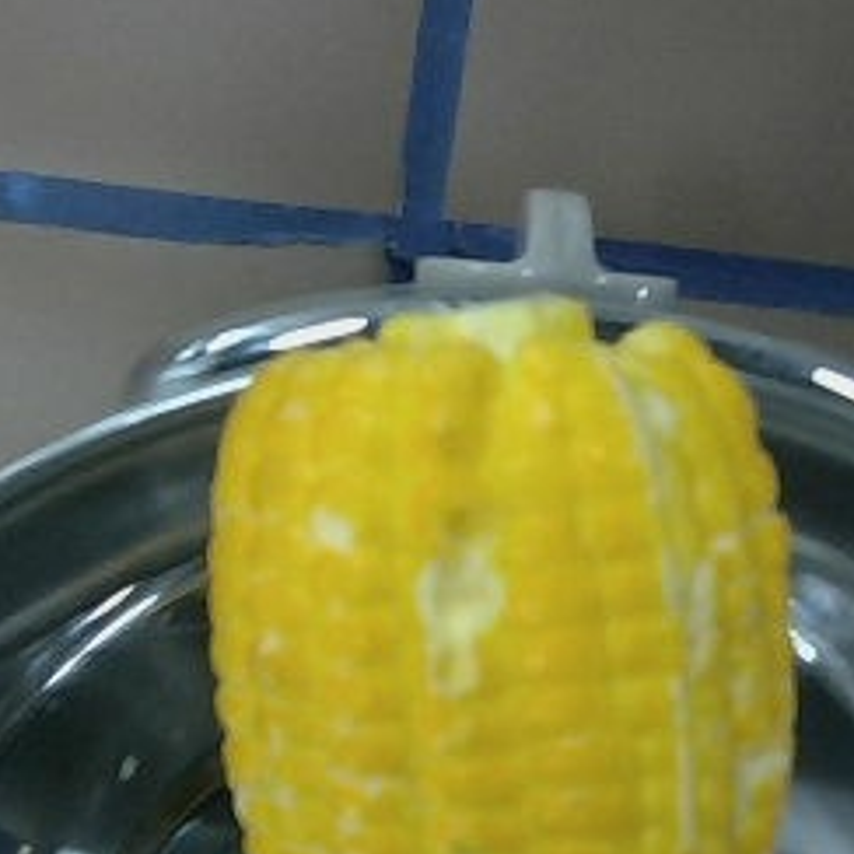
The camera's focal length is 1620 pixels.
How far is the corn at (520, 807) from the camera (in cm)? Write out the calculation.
Real span ≈ 4.3 cm
Edge pixels: (242, 820), (780, 796)
Span in the image = √((780 - 242)² + (820 - 796)²) = 539 px
Distance = focal length · real span / span in the image = 1620 · 4.3 / 539 = 12.9 cm
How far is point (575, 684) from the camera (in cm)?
11.9
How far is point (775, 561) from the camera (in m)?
0.131
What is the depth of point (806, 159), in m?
0.320
